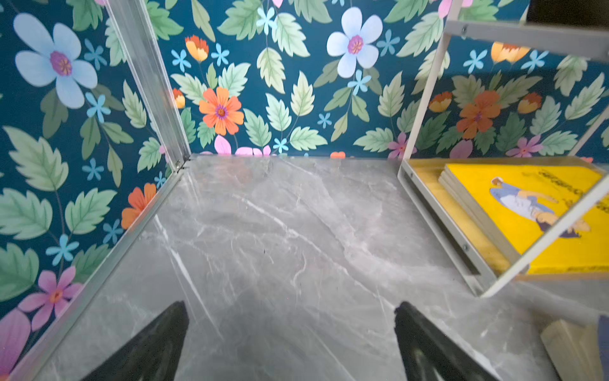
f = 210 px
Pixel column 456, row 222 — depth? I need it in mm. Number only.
248
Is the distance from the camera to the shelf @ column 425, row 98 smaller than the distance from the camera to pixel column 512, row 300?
no
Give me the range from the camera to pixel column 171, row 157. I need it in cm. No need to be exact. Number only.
46
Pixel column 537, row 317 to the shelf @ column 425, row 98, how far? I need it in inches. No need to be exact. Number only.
10
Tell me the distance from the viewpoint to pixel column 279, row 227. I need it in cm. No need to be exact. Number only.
30
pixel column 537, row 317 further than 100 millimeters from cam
yes
